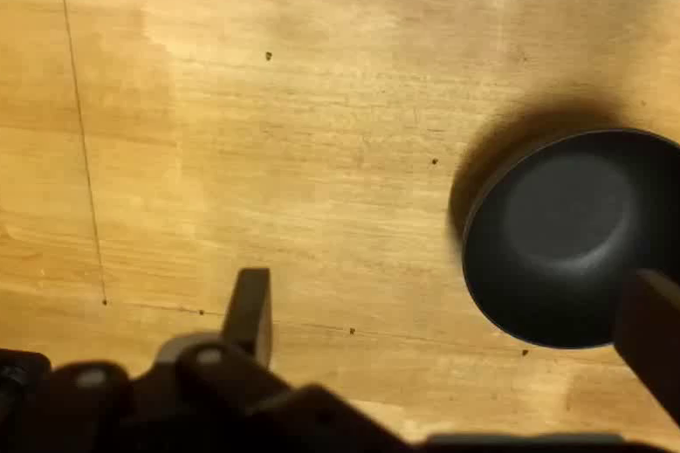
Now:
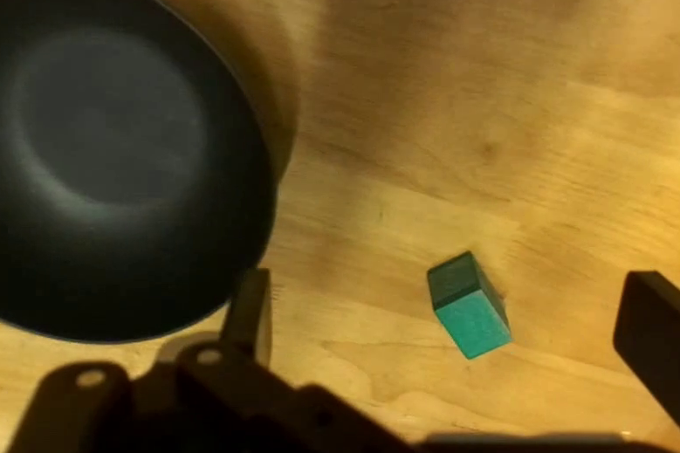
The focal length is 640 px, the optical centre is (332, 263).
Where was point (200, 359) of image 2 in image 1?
on the gripper
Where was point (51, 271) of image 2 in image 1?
[533, 309]
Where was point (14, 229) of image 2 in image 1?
[507, 285]
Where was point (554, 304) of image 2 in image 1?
out of view
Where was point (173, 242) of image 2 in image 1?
[604, 278]
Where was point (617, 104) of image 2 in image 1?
out of view
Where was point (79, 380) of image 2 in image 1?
on the gripper
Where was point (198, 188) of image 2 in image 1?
[620, 240]
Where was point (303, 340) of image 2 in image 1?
hidden
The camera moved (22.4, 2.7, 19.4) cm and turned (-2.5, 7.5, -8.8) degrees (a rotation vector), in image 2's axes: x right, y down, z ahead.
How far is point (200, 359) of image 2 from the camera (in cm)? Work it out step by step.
Match in image 1: it moves with the camera, so can't triangulate
Depth ≈ 11.2 cm
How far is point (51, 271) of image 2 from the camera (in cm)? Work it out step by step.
Match in image 1: (533, 309)
Lens distortion: small
With the camera's turn undone = (533, 309) rotated by (2.5, -7.5, 8.8) degrees = (437, 303)
Parallax in x = 437 − 51 = 386 px
Pixels from centre = 437 − 332 = 105 px
Depth = (focal length × move right − pixels from centre × move ahead) / parallax = (640 × 22.4 − 105 × 19.4) / 386 = (14336 − 2037) / 386 = 12299 / 386 = 31.9 cm
